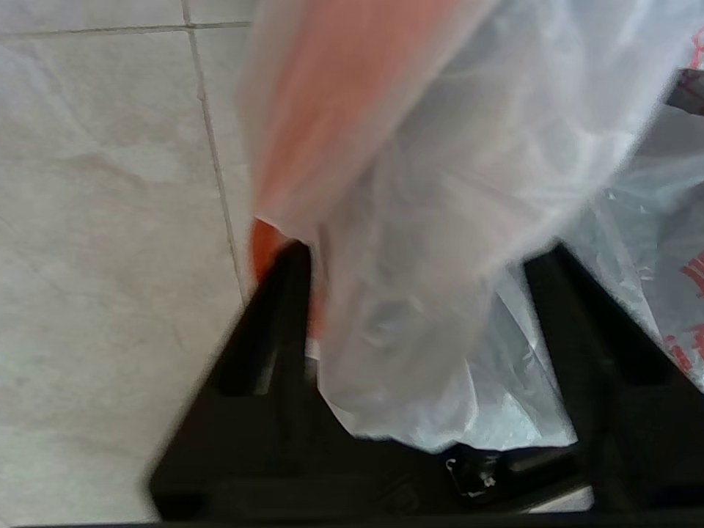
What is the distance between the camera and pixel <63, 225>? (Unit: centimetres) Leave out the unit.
36.6

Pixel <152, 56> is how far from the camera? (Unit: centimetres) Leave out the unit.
31.4

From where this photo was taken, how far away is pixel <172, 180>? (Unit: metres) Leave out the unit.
0.372

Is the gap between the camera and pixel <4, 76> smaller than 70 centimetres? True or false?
true

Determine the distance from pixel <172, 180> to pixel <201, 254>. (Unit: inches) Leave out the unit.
3.0

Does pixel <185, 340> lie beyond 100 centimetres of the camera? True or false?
false

